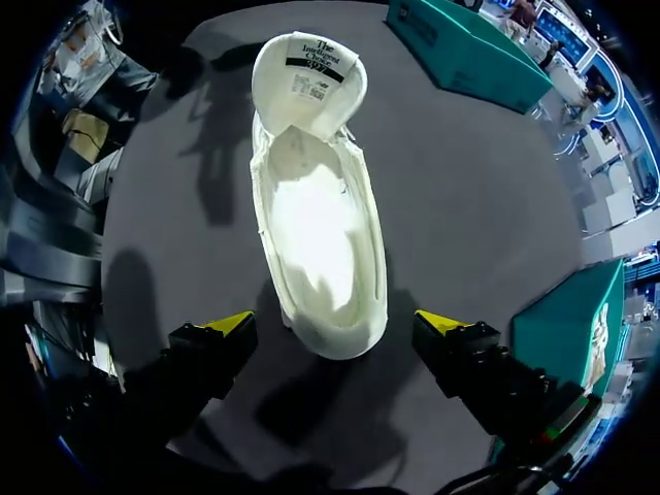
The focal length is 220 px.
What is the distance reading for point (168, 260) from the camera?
20.8 cm

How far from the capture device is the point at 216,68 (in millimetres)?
292

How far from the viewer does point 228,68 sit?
0.956 feet

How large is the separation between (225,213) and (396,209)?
19.5 cm

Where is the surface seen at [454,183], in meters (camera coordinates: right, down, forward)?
(0.160, -0.073, 0.257)

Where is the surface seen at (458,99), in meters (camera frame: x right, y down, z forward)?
(0.234, -0.262, 0.305)

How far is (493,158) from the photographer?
0.28 metres

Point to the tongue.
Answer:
(309,72)

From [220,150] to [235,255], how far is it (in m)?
0.14

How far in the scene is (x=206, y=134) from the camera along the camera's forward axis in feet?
0.82

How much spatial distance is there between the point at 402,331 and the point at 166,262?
285 mm

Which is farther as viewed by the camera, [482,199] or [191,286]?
[482,199]

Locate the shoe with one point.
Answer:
(321, 233)

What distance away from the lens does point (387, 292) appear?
22.0 centimetres

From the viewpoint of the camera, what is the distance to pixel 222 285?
0.684ft

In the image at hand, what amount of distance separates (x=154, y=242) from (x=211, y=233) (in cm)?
9.5

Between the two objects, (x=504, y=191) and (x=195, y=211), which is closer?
(x=195, y=211)

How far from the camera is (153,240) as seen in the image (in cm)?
21.1

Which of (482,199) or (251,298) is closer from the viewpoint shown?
(251,298)
